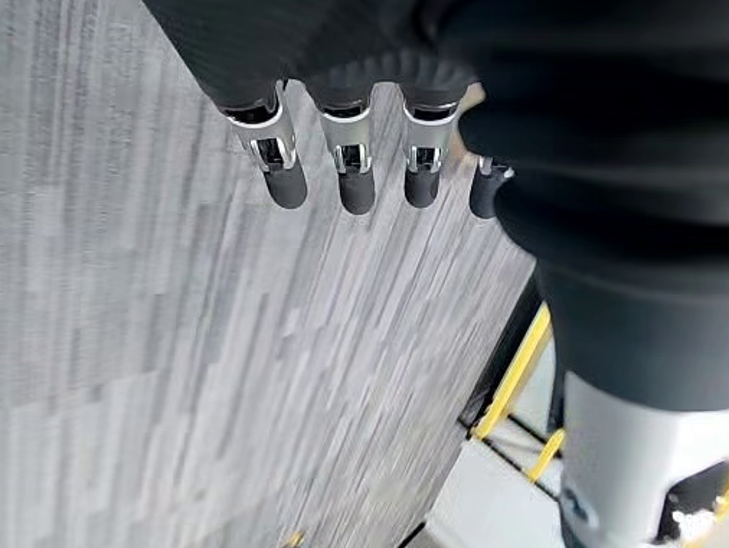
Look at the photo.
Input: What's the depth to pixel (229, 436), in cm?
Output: Approximately 100.2 cm.
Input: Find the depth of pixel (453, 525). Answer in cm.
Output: 244.3 cm from the camera.
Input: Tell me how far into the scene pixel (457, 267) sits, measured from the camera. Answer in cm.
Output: 135.5 cm or so.
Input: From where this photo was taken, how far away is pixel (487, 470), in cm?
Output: Depth: 229.6 cm.
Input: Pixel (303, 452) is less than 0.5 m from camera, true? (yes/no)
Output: No
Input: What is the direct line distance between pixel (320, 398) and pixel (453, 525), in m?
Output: roughly 1.761 m
